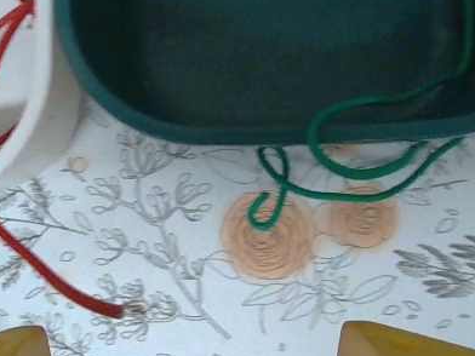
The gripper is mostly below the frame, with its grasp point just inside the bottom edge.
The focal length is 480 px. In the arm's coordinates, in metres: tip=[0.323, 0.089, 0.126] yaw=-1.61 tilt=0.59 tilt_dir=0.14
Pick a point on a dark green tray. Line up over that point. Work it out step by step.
Dark green tray: pixel (229, 5)
Where the gripper would land: (222, 286)
Gap right in the picture ≈ 0.006 m
Gap up in the picture ≈ 0.123 m
Picture right, in the arm's axes = (cos(yaw), sin(yaw)) = (cos(-1.61), sin(-1.61)) = (-0.039, -0.999)
Picture up, in the arm's axes = (-sin(yaw), cos(yaw)) = (0.999, -0.039)
Move = gap right * picture right + gap up * picture up = 0.006 * (-0.039, -0.999) + 0.123 * (0.999, -0.039) = (0.123, -0.011) m
New position = tip + move = (0.323, 0.089) + (0.123, -0.011) = (0.446, 0.078) m
Length of the move = sqrt(0.123^2 + (-0.011)^2) = 0.123 m
Lined up before moving (within 0.02 m)? 0.123 >= 0.02, so no
